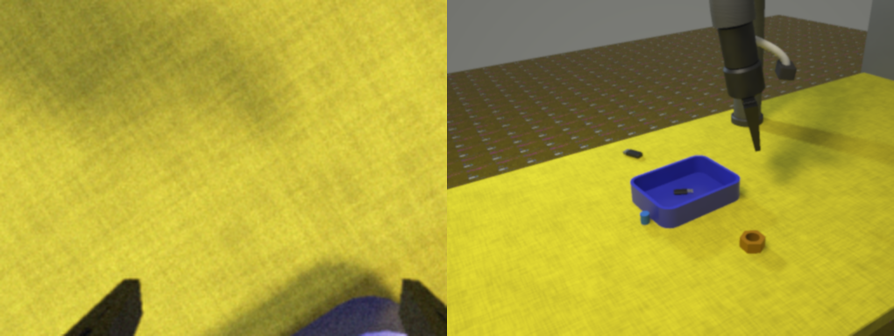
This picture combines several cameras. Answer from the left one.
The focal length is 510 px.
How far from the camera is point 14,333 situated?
0.863ft

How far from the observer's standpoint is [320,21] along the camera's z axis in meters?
0.228

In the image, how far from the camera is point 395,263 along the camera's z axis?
0.230 m

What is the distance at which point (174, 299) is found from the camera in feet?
0.816

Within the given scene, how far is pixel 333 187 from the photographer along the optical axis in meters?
0.233

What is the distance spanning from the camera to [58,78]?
0.249 m
